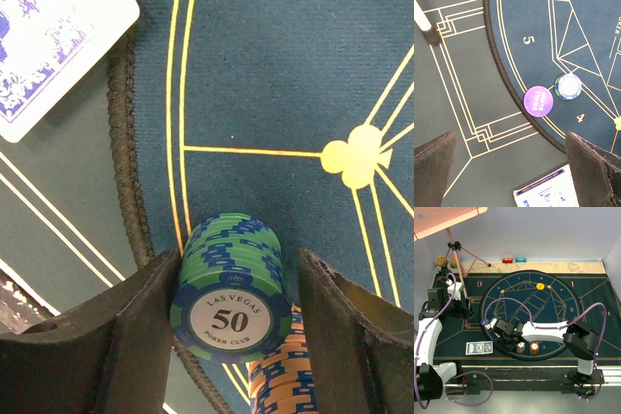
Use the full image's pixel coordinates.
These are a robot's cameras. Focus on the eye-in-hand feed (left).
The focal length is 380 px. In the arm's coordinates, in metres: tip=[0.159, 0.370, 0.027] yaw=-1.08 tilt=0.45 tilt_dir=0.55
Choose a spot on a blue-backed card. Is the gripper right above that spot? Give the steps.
Blue-backed card: pixel (7, 52)
Spot straight below the gripper: (236, 278)
Offset right in the image ~ -0.070 m
Offset up in the image ~ 0.082 m
Image right, in the arm's axes = (cos(yaw), sin(yaw)) = (cos(-1.08), sin(-1.08)) = (0.471, -0.882)
Image up, in the arm's axes = (-sin(yaw), cos(yaw)) = (0.882, 0.471)
Move = offset right * image right + offset up * image up = -0.070 * (0.471, -0.882) + 0.082 * (0.882, 0.471) = (0.039, 0.100) m
Target = tip + move = (0.159, 0.370) + (0.039, 0.100) = (0.198, 0.470) m
Length of the move = sqrt(0.039**2 + 0.100**2) = 0.107 m
Lined up (within 0.02 m)? 0.107 >= 0.02, so no
